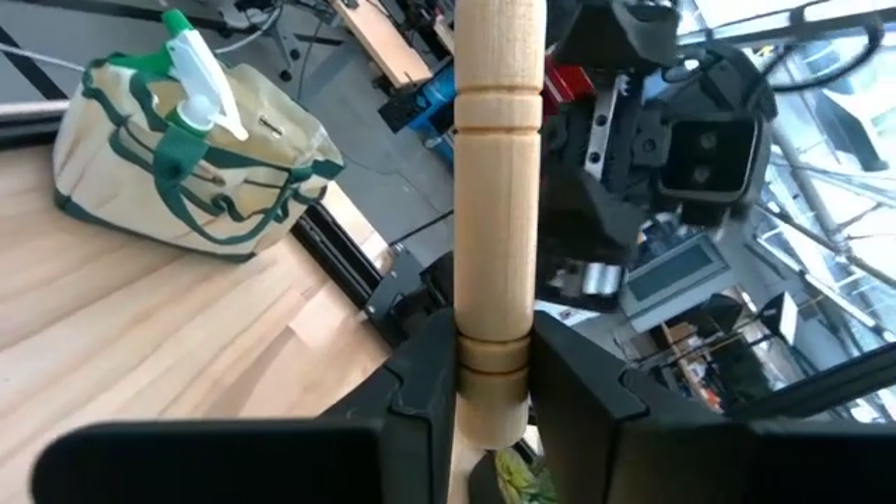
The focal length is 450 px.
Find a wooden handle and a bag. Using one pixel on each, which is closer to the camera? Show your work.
Wooden handle: pixel (499, 25), depth ≈ 8.2 cm
Bag: pixel (213, 193), depth ≈ 35.1 cm
Depths: 8.2 < 35.1
Answer: wooden handle
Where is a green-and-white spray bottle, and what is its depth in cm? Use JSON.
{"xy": [185, 60], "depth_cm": 32.3}
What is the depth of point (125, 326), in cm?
34.6
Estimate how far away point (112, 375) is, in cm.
32.0
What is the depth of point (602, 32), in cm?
19.6
